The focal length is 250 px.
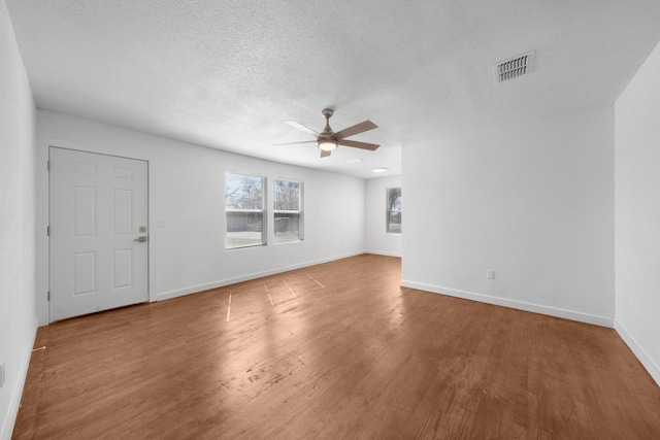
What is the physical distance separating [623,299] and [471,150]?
92.7 inches

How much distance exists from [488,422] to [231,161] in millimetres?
4876

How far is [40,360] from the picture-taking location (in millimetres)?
2227

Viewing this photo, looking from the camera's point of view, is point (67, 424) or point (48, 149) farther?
point (48, 149)

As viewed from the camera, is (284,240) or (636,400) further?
(284,240)

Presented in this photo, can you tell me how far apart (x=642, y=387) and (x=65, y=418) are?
3.98m

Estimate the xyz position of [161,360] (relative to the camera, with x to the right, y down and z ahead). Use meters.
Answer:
(-1.50, 1.25, 2.23)

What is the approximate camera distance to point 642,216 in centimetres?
216

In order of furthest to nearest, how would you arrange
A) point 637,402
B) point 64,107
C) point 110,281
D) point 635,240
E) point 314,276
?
point 314,276
point 110,281
point 64,107
point 635,240
point 637,402

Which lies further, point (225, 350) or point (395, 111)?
point (395, 111)

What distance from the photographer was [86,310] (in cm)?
320

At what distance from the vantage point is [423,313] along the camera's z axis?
3.24m

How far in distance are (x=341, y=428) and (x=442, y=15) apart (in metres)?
2.61

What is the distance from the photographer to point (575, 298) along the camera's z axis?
2.99 m

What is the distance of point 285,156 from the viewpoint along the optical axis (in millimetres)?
4984

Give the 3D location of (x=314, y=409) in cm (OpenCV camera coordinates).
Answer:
(-10, 124, 164)

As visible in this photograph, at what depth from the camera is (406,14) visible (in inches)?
61.5

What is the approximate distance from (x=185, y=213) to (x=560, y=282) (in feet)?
17.8

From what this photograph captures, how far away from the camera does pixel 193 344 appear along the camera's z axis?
2492mm

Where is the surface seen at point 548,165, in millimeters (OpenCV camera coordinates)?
(2746, -688, 3148)

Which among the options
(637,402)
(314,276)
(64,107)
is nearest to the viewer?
(637,402)

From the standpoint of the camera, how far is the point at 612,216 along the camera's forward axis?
2816 mm

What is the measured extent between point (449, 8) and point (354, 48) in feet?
2.12
